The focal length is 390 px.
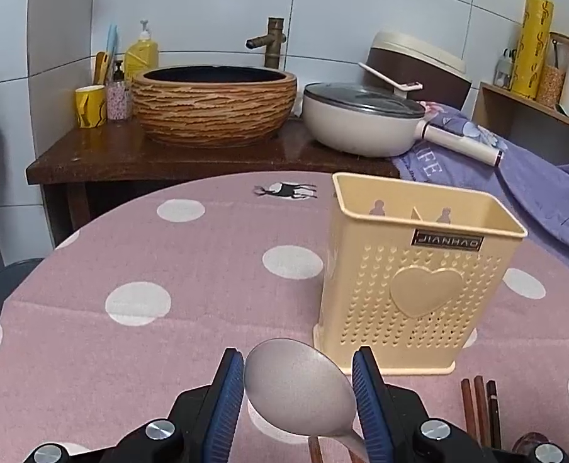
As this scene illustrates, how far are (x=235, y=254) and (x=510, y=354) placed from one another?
0.33 metres

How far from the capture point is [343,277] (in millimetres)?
261

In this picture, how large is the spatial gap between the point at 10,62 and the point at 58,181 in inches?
11.52

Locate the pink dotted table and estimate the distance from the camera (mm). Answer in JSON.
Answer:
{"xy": [175, 307], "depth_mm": 369}

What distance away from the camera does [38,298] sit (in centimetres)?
35.2

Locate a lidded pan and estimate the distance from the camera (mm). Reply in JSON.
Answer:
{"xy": [357, 121], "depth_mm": 751}

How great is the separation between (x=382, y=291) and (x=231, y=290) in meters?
0.18

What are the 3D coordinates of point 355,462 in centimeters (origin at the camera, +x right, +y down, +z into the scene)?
(5.0, 16.4, 23.7)

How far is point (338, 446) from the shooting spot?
25.1cm

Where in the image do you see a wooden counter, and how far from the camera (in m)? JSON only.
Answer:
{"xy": [187, 155], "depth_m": 0.744}

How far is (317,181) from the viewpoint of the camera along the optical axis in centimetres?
68.3

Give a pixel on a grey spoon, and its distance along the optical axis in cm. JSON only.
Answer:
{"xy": [298, 395], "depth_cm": 10.6}

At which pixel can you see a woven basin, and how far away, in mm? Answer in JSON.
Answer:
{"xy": [213, 102], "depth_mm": 701}

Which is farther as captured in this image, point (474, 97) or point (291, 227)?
point (474, 97)

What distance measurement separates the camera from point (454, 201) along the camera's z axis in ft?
0.99

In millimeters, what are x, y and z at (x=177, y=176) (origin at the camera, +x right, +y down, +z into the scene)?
(-208, -108, 727)

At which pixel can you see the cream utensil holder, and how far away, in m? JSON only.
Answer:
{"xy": [417, 275], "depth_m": 0.258}

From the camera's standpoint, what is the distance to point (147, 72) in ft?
2.77

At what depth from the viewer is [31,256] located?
834 millimetres

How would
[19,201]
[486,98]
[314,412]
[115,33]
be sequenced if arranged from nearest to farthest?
[314,412] → [19,201] → [115,33] → [486,98]

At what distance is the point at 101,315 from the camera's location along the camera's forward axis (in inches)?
13.63

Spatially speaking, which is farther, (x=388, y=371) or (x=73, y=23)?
(x=73, y=23)

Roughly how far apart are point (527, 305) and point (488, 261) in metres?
0.24
